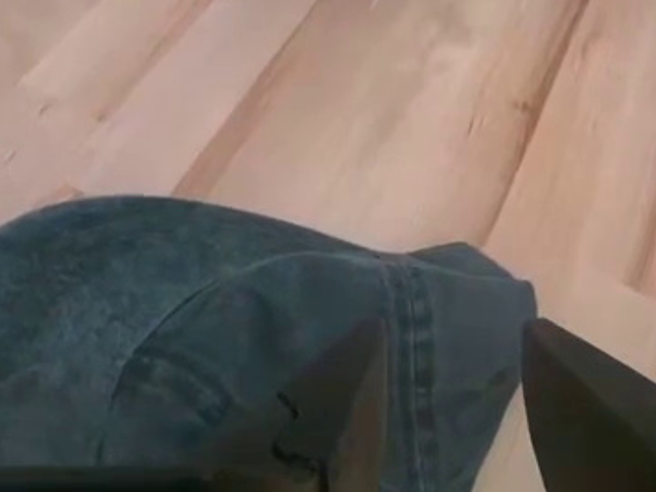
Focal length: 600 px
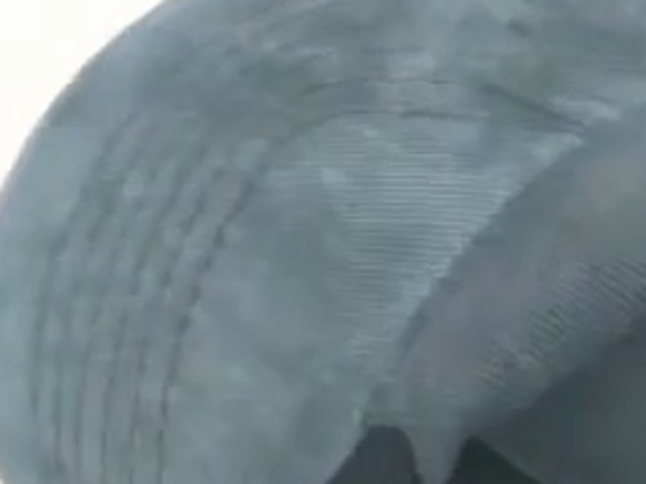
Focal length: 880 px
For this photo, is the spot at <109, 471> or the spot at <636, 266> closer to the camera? the spot at <636, 266>
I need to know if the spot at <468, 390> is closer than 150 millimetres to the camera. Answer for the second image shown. yes
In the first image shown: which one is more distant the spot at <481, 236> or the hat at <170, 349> the spot at <481, 236>
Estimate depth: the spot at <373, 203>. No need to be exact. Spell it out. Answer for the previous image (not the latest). two hundred eighty-three millimetres
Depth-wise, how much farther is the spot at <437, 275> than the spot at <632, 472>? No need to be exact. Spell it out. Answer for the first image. one hundred fifty-four millimetres
